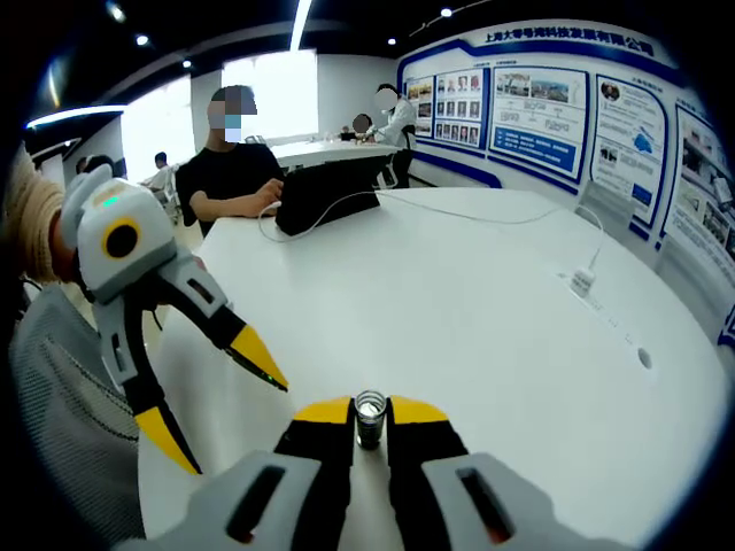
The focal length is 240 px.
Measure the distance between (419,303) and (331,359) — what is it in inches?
4.63

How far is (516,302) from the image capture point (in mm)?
267

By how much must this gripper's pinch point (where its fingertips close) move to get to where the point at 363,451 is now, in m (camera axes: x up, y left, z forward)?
(-0.055, 0.010, 0.014)

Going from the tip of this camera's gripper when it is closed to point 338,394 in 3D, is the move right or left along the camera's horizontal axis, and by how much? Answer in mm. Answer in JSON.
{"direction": "left", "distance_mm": 31}

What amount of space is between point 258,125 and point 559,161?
408.9cm

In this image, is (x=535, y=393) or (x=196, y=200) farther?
(x=196, y=200)

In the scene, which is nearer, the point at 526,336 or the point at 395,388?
the point at 395,388

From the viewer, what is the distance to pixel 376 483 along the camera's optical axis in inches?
4.73

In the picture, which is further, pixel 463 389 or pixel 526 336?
pixel 526 336

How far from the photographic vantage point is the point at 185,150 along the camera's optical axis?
264.1 centimetres

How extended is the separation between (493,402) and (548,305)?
17.7 cm

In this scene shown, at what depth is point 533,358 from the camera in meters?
0.197

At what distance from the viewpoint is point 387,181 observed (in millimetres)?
2103

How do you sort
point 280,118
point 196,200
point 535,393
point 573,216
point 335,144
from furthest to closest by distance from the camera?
point 280,118
point 335,144
point 573,216
point 196,200
point 535,393

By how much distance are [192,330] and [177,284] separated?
0.448 feet

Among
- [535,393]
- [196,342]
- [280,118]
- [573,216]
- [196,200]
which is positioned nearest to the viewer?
[535,393]

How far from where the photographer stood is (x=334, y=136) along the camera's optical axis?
2.857 m

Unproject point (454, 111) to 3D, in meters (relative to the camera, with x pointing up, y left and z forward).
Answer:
(2.244, -1.074, 2.439)

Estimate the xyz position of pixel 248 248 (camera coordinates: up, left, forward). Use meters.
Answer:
(0.061, 0.212, 0.377)

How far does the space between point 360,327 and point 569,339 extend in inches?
9.76

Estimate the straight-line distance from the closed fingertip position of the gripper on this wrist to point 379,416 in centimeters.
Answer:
1.6

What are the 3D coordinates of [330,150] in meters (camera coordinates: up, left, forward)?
(1.043, 0.326, 1.676)

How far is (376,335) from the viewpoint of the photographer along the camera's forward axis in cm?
23.0

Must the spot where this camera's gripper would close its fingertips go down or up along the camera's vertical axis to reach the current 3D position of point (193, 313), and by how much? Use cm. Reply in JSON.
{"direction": "up", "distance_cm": 4.2}

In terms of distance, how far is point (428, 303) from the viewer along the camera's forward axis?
26.7 cm

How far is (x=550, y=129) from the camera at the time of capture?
1351mm

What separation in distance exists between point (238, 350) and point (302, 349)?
0.297 feet
